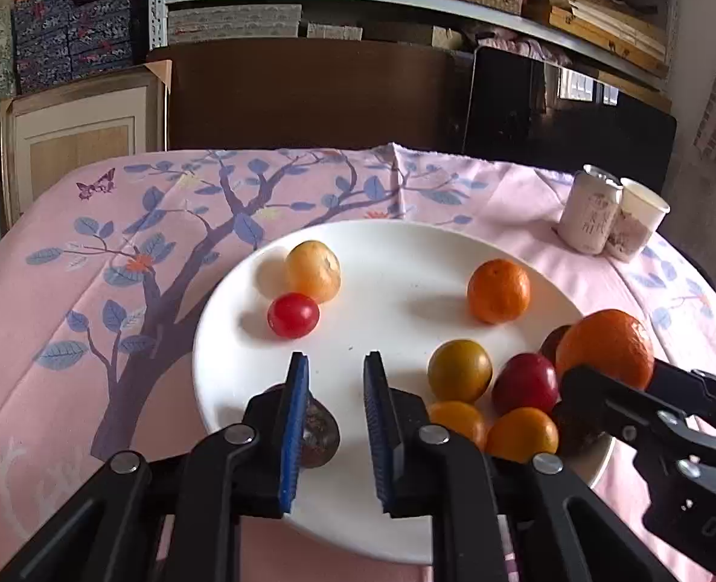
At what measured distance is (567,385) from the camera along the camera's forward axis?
12.2 centimetres

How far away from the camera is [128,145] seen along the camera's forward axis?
2.767ft

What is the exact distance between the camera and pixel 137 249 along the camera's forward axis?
0.289 metres

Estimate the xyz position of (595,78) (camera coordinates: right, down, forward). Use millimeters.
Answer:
(837, -710, 931)

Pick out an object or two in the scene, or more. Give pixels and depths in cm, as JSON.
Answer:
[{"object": "white plate", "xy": [400, 250], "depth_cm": 30.1}, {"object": "dark fruit", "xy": [319, 431], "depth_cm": 15.1}, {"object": "yellow fruit", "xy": [314, 271], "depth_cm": 23.7}, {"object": "red cherry tomato", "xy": [293, 314], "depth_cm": 21.8}]

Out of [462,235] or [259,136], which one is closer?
[462,235]

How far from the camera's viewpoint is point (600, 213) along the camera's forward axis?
33.8cm

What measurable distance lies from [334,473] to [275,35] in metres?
1.091

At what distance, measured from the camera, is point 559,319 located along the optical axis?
245 mm

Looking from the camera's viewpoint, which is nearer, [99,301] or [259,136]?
[99,301]

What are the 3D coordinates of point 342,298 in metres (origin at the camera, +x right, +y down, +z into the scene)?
(-0.011, 0.005, 0.262)

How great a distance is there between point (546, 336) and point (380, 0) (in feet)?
3.302

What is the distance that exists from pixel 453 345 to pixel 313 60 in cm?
96.8

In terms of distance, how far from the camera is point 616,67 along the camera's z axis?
926mm

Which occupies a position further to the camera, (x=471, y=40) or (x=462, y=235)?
(x=471, y=40)

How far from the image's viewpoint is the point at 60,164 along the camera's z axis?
0.808m

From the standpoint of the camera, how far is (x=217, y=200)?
35.7cm

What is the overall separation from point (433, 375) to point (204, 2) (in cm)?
114.0
